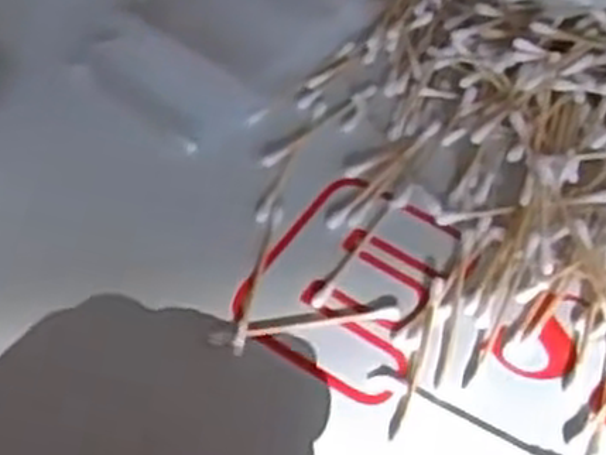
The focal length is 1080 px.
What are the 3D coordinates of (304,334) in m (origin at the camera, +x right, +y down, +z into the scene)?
(0.000, 0.039, 0.407)

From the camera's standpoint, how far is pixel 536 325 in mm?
418

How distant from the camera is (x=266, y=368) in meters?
0.397

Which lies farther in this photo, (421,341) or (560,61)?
(560,61)

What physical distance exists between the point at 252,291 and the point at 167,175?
6.7 cm

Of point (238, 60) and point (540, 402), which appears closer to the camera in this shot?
point (540, 402)

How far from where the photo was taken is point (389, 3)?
1.677ft

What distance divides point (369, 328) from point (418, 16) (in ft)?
0.546

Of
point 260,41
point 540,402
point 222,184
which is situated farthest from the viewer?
point 260,41

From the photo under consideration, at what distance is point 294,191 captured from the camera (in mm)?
446

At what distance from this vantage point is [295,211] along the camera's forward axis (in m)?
0.440

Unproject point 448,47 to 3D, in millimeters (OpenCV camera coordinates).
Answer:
(65, -81, 487)

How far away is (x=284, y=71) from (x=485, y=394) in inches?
6.80

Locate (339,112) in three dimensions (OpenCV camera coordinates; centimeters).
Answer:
(1.6, -5.1, 47.4)

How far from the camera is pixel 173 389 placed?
1.280 feet

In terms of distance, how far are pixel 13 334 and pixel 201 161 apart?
0.109 metres

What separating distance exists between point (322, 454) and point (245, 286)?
72 millimetres

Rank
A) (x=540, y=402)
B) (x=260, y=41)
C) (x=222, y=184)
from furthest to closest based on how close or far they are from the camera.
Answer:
1. (x=260, y=41)
2. (x=222, y=184)
3. (x=540, y=402)

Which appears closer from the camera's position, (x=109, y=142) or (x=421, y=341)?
(x=421, y=341)

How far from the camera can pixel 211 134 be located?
0.459 meters

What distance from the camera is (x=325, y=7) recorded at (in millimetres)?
509

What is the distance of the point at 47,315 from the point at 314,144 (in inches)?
5.39

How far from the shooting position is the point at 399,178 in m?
0.451
